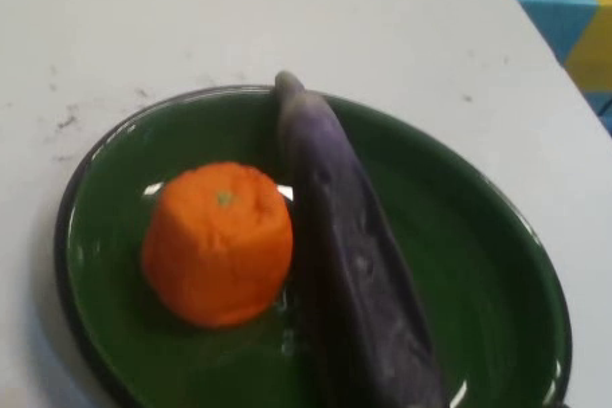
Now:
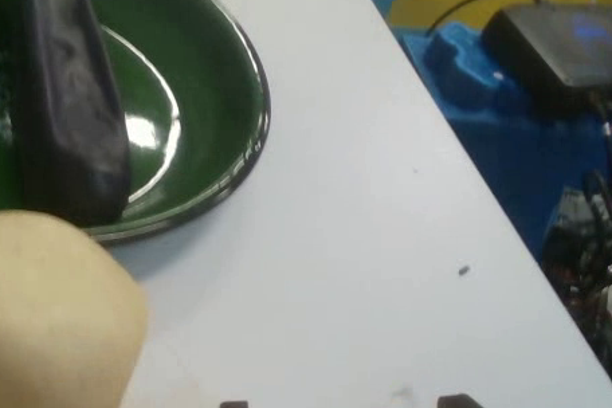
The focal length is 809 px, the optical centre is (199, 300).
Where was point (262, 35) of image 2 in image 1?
[519, 205]
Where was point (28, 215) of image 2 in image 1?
out of view
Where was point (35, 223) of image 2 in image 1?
out of view
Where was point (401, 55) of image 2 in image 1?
out of view
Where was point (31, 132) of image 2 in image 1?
[343, 368]
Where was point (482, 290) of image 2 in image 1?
out of view
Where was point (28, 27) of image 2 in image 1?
[327, 249]
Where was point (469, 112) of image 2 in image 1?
out of view
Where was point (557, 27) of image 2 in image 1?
out of view
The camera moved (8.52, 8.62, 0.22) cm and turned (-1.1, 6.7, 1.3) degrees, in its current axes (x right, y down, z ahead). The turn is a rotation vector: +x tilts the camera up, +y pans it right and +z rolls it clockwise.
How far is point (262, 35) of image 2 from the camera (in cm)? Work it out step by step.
Match in image 1: (519, 205)
Lens distortion: small
Corrected for the turn = (519, 205) rotated by (1.1, -6.7, -1.3) degrees = (412, 187)
Disparity in y = 187 - 35 = 152 px
Pixels from centre = 187 - 300 = -113 px
Depth = (focal length * move down - pixels from centre * move ahead) / disparity = (809 * 8.62 - (-113) * 0.22) / 152 = (6973.58 - (-24.86)) / 152 = 6998.44 / 152 = 46.0 cm
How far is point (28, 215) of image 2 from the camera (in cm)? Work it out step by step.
Match in image 1: out of view, so can't triangulate
Estimated depth ≈ 26.1 cm
